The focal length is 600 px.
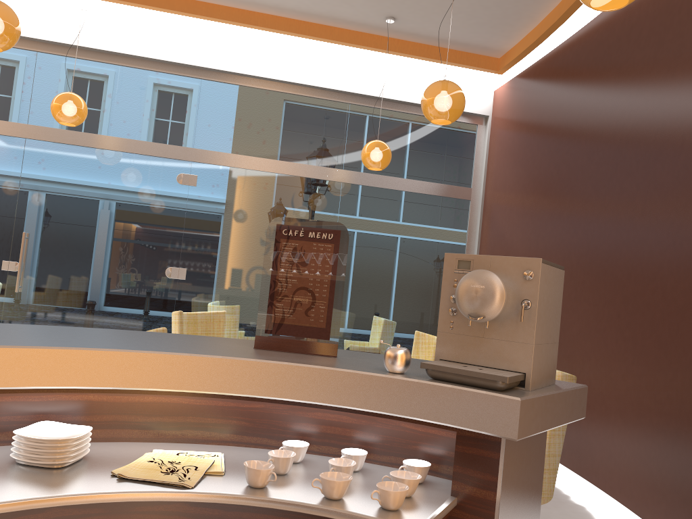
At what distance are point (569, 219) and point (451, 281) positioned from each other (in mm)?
3809

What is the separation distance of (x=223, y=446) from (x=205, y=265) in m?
4.80

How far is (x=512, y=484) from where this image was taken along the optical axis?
153cm

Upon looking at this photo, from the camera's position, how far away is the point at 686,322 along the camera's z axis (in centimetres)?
341

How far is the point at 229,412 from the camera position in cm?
175

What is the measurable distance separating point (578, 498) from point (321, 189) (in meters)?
3.94

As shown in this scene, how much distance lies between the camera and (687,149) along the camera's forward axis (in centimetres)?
359

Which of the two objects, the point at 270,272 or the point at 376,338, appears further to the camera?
the point at 376,338

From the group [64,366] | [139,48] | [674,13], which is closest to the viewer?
[64,366]

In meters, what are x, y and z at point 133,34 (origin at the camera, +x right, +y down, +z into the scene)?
(-2.20, -2.33, 6.21)

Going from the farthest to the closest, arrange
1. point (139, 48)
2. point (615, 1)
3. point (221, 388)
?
1. point (139, 48)
2. point (615, 1)
3. point (221, 388)

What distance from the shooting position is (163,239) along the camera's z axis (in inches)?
248

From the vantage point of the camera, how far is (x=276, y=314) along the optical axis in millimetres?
1856

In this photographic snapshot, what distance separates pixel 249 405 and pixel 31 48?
5814mm

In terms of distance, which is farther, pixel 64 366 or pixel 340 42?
pixel 340 42

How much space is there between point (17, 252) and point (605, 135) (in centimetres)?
556

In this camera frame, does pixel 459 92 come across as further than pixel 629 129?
No

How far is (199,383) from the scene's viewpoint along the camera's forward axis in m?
1.57

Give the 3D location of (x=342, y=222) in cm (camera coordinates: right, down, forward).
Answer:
(-4, -41, 669)

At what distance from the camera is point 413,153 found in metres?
6.88

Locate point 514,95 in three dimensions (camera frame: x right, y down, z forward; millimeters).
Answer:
(1819, -1768, 6465)

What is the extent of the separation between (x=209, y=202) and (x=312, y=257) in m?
4.78

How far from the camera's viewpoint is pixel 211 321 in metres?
5.21
